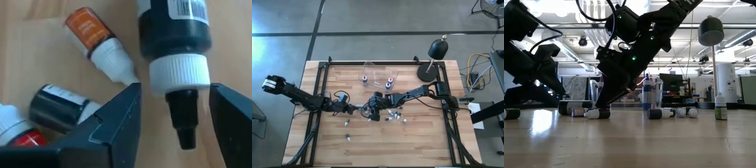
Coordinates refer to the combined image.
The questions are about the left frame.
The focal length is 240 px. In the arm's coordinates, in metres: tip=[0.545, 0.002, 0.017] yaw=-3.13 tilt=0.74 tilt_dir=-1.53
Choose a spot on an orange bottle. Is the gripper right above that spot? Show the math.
Orange bottle: pixel (95, 40)
Where the gripper would land: (180, 97)
Offset right in the image ~ -0.040 m
Offset up in the image ~ 0.027 m
Image right, in the arm's axes = (cos(yaw), sin(yaw)) = (cos(-3.13), sin(-3.13)) = (-1.000, -0.012)
Image up, in the arm's axes = (-sin(yaw), cos(yaw)) = (0.012, -1.000)
Move = offset right * image right + offset up * image up = -0.040 * (-1.000, -0.012) + 0.027 * (0.012, -1.000) = (0.040, -0.027) m
Target = tip + move = (0.545, 0.002) + (0.040, -0.027) = (0.585, -0.025) m
Distance to move = sqrt(0.040**2 + (-0.027)**2) = 0.048 m
Lined up (within 0.02 m)? 0.048 >= 0.02, so no
